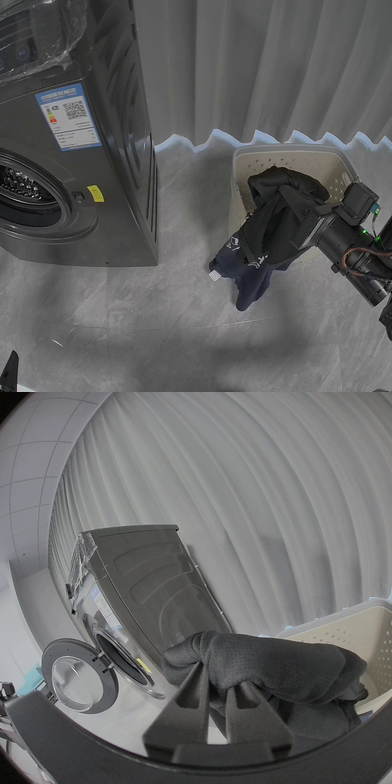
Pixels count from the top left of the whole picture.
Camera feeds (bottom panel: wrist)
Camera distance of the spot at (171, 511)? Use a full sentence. The spot at (171, 511) lies at roughly 66.6 centimetres from the camera.
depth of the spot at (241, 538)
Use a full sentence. The photo places the spot at (241, 538) at a depth of 59.7 centimetres.
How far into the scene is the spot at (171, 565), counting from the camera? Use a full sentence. The camera's distance to the spot at (171, 565) comes out to 45.3 centimetres.
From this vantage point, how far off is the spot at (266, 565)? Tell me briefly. The spot at (266, 565) is at a depth of 63.1 centimetres.
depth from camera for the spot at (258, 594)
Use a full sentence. Measured from the camera, the spot at (258, 594) is 65.0 centimetres away.
